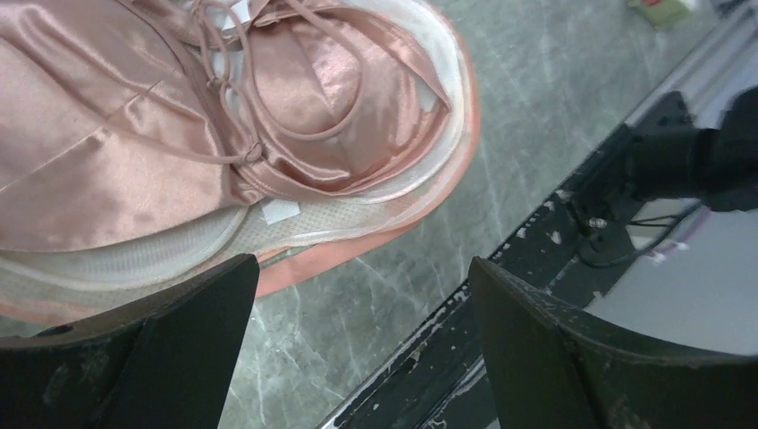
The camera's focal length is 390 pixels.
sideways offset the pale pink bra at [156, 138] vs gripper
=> 11.1 centimeters to the left.
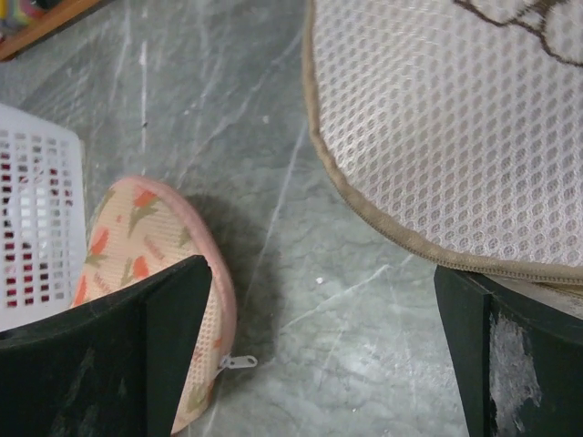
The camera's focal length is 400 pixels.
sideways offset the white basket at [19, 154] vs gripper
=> 29.2 centimeters to the left.
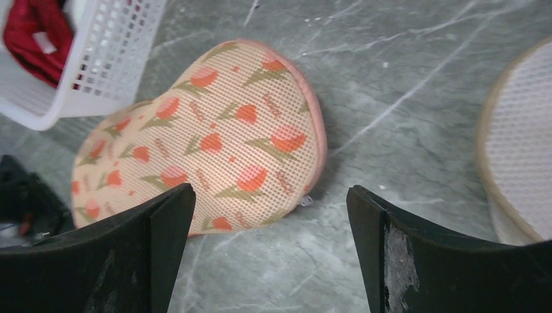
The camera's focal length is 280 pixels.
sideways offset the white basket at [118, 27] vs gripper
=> 17.1 centimeters to the left.
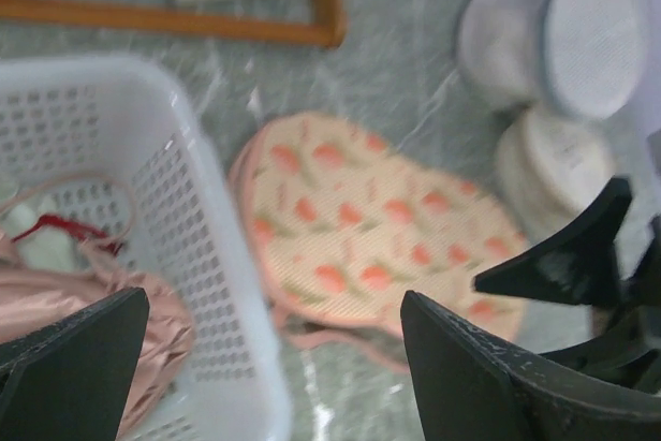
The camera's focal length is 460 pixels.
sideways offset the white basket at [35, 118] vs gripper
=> 15.3 centimeters to the left.
